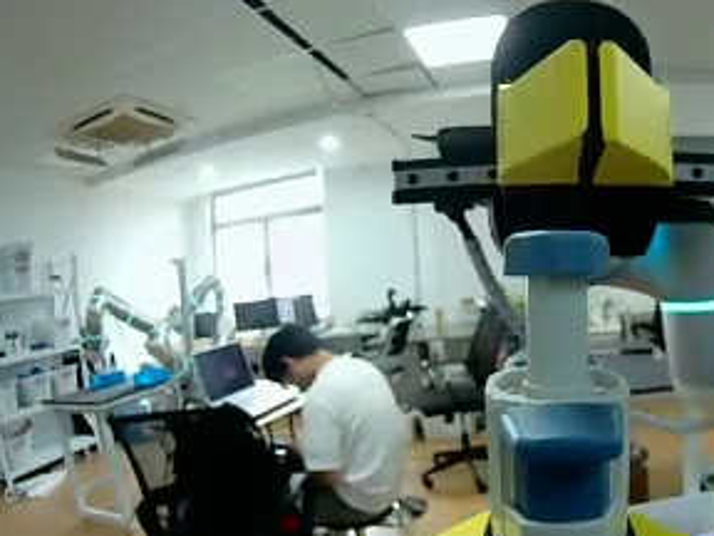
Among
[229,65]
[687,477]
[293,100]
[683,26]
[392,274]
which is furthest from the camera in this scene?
[392,274]

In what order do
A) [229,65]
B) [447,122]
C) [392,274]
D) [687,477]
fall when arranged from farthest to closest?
1. [392,274]
2. [447,122]
3. [229,65]
4. [687,477]

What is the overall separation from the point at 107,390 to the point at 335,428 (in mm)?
1949

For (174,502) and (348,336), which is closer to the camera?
(174,502)

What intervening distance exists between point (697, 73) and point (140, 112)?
163.23 inches

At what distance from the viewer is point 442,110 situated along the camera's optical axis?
4153 millimetres

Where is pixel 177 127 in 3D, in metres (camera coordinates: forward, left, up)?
(4.189, 1.594, 1.157)

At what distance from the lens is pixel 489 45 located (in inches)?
118.21

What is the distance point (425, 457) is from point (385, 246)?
8.582ft

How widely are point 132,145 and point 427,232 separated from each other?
305.0 centimetres

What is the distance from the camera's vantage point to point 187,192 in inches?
240.66

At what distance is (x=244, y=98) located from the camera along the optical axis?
380.6 cm

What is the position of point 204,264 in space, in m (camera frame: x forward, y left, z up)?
(6.369, 1.921, 0.078)

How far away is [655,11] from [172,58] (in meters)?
2.826

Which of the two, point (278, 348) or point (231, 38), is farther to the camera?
point (231, 38)

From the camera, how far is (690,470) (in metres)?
1.604

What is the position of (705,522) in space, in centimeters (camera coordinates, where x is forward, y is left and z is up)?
(137.6, -115.2, -90.0)

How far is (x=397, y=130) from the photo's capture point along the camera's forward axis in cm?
457.6

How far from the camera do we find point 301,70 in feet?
11.175

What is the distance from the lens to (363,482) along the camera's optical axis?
1.751 m

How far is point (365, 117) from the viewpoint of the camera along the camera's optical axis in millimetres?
4155

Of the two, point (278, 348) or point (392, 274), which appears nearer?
point (278, 348)

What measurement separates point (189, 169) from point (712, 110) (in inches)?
196.82
